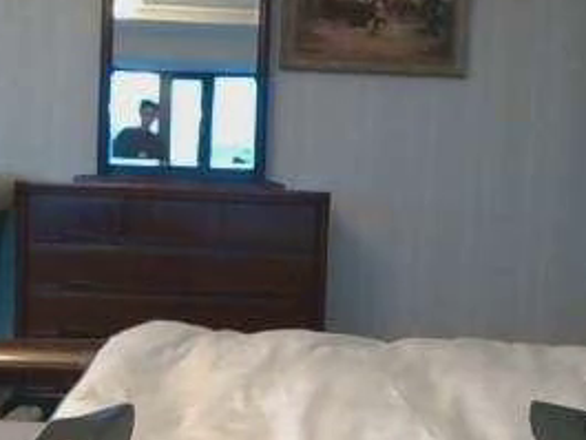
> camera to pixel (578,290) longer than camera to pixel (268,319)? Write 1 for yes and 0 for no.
1
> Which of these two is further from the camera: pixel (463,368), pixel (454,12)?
Pixel (454,12)
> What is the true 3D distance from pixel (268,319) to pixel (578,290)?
1.49 m
